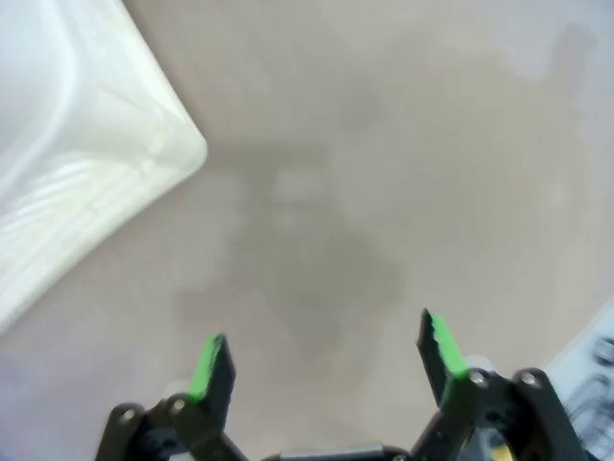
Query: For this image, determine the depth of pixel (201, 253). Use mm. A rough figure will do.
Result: 226 mm
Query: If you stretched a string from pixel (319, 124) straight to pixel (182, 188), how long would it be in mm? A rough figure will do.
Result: 100 mm
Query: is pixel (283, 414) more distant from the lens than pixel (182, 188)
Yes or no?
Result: yes
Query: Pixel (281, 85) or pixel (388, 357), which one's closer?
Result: pixel (281, 85)
